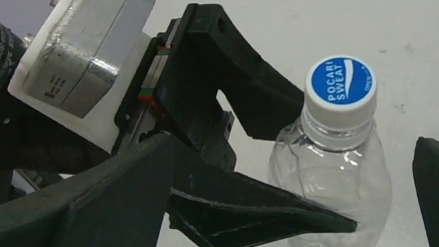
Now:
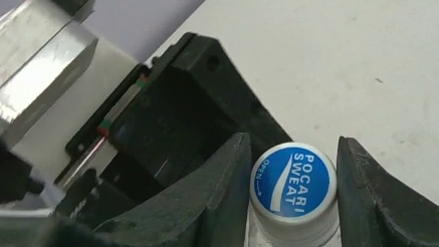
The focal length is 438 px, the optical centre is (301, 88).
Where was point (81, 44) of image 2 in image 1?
moved
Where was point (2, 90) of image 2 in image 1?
moved
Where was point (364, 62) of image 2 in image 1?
[308, 58]
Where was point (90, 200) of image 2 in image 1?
moved
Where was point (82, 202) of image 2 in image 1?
moved
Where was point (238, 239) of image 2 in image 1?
on the gripper
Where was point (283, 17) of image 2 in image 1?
hidden
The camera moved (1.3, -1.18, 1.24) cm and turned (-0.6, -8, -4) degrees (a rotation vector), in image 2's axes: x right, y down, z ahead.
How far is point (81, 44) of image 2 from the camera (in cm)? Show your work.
Same point in image 1: it moved, so can't triangulate
Estimated depth: about 14.5 cm
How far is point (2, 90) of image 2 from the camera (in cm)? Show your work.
Same point in image 1: it moved, so can't triangulate
Estimated depth: about 13.2 cm
